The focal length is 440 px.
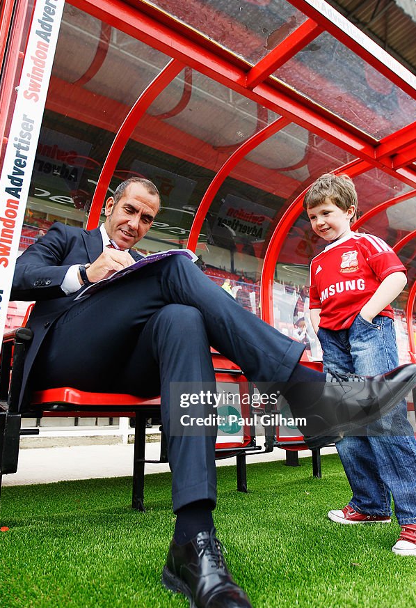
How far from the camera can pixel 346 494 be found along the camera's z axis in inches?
98.8

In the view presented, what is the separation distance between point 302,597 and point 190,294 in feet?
2.56

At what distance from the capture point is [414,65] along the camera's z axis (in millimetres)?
3879

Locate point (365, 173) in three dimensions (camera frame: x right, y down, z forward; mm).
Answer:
(1894, -1566, 5165)

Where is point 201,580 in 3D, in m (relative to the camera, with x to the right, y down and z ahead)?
(-0.01, 0.57, 0.92)

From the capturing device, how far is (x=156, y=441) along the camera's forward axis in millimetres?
7122

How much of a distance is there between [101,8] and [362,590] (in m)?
3.53

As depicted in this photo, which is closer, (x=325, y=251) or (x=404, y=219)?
(x=325, y=251)

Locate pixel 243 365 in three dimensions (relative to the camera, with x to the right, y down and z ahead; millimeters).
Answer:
(94, 163, 1170)

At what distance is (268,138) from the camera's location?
14.7 ft

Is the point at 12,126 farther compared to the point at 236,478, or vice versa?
the point at 236,478

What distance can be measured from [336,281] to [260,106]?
2774 millimetres

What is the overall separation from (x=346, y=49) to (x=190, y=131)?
158 cm

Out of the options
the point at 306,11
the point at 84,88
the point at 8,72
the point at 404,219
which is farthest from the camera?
the point at 404,219

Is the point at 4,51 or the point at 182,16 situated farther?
the point at 182,16

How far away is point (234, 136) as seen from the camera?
4376 mm

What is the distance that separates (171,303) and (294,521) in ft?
3.87

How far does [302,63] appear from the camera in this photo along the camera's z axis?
12.0 feet

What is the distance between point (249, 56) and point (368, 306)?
283cm

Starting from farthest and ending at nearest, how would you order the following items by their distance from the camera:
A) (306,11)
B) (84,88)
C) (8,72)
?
(84,88) → (306,11) → (8,72)

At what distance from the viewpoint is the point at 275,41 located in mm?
3392

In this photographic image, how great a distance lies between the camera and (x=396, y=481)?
1564 mm

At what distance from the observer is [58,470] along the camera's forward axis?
3708 millimetres
